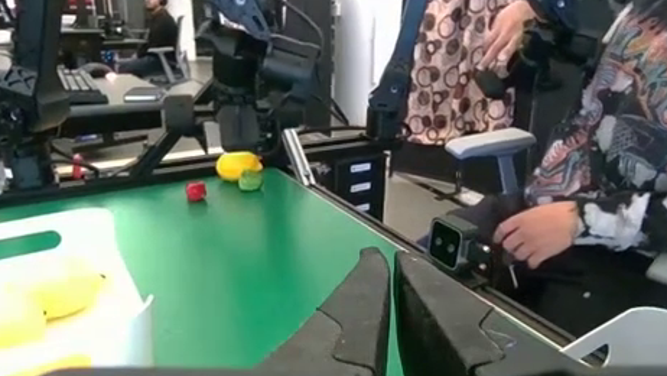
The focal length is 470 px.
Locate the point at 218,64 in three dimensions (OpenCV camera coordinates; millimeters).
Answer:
(-143, -155, 590)

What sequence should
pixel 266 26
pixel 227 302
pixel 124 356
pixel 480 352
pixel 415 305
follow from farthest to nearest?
pixel 266 26
pixel 227 302
pixel 124 356
pixel 415 305
pixel 480 352

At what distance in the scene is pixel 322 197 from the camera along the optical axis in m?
0.69

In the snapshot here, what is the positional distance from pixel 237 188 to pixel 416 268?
0.65 metres

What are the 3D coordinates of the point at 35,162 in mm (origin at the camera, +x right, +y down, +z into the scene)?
(-411, -35, 654)

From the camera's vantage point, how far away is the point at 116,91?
1.25 m

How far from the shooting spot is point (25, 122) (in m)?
0.62

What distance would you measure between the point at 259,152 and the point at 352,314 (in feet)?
2.51

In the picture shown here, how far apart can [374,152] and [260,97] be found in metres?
0.38

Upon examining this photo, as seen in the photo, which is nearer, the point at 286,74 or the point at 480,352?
the point at 480,352

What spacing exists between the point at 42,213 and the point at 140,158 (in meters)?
0.16

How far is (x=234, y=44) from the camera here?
0.57 metres

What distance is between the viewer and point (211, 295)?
17.24 inches

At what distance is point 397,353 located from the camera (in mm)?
364

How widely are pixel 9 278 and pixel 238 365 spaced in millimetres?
209

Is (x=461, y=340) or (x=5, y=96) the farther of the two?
(x=5, y=96)

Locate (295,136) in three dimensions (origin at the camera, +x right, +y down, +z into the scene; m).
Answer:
(-0.064, -0.086, 0.793)

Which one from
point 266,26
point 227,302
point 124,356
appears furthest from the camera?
point 266,26

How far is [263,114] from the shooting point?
624 mm

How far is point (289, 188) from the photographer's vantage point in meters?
0.72

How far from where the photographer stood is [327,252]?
525mm

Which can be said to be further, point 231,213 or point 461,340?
point 231,213

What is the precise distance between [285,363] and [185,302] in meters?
0.40
